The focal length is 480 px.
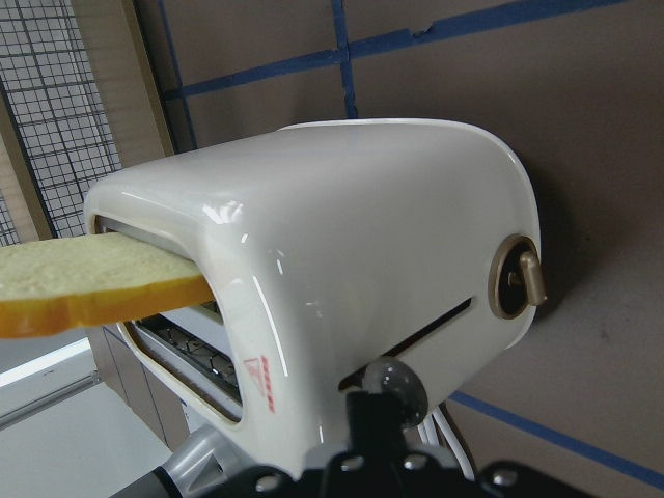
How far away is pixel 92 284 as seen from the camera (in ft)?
0.590

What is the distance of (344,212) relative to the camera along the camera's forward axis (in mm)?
173

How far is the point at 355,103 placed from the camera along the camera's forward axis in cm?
31.8

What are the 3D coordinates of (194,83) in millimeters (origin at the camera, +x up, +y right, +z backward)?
(157, -139, -464)

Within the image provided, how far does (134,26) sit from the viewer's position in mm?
496

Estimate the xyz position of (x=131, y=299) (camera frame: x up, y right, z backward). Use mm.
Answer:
(-20, -78, -180)

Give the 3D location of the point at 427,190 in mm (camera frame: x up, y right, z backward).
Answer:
(23, 37, -196)

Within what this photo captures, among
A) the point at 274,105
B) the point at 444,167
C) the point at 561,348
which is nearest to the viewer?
the point at 444,167

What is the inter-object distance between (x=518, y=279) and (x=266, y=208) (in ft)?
0.402

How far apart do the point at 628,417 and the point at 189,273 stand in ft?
0.766

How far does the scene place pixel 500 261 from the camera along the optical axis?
20.9 cm

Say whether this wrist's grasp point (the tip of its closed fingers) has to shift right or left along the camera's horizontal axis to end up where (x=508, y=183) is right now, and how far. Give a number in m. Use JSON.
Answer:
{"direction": "right", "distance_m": 0.069}

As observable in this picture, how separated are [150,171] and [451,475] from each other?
7.91 inches

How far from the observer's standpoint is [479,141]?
23.2 centimetres

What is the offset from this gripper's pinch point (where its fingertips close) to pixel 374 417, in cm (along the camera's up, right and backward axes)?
(1.1, -0.1, 2.2)

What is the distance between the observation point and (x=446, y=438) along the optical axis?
35.3 centimetres

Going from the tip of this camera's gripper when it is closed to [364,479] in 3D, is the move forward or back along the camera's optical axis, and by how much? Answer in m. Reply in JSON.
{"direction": "back", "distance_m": 0.054}

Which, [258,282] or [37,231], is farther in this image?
[37,231]

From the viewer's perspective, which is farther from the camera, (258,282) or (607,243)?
(607,243)

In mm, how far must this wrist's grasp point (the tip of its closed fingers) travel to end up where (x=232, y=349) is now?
59

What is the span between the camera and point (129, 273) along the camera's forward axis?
194 millimetres

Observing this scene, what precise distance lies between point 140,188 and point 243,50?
0.707 feet

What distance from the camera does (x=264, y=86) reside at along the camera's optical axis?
38.6 centimetres

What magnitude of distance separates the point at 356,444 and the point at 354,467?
1.4 cm

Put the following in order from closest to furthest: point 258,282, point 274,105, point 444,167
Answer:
point 258,282
point 444,167
point 274,105

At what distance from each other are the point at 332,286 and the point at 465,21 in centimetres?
16.6

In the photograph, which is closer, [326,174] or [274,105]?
[326,174]
